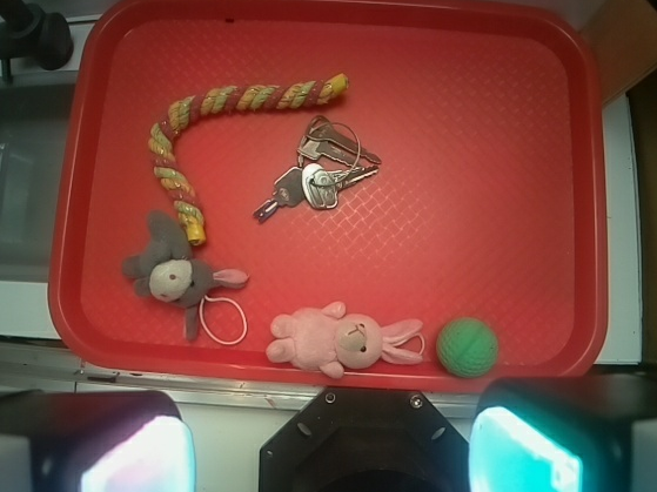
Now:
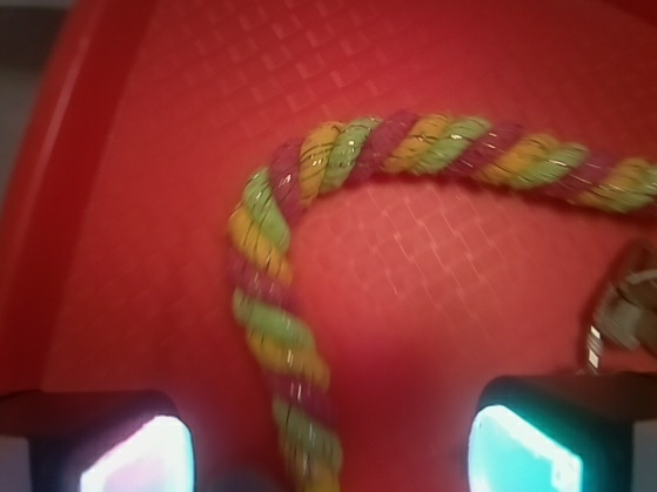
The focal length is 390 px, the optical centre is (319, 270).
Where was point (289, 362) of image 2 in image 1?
[175, 184]
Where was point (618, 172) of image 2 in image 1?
[289, 90]
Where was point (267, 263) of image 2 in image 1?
[162, 153]
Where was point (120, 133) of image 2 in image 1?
[103, 125]
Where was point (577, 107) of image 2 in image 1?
[282, 71]
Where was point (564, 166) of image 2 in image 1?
[266, 94]
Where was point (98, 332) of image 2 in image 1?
[106, 201]
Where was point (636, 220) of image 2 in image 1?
[313, 108]
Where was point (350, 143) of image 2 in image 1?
[184, 105]
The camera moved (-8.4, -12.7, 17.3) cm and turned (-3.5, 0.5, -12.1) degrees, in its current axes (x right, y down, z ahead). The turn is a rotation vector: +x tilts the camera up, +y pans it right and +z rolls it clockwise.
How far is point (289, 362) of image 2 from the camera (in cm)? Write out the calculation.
In image 1: (175, 184)
Lens distortion: small
Without the rotation = (175, 184) rotated by (3.5, -0.5, 12.1) degrees = (193, 129)
Shift in y = 129 - 362 = -233 px
Pixels from centre = 129 - 270 = -141 px
Depth = (focal length · move down - pixels from centre · move ahead) / shift = (390 · (-12.7) - (-141) · 17.3) / (-233) = (-4953 - (-2439.3)) / (-233) = -2513.7 / (-233) = 10.8 cm
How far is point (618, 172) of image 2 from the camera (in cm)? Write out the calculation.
In image 1: (289, 90)
Lens distortion: too large to triangulate
Estimated depth ≈ 10.8 cm
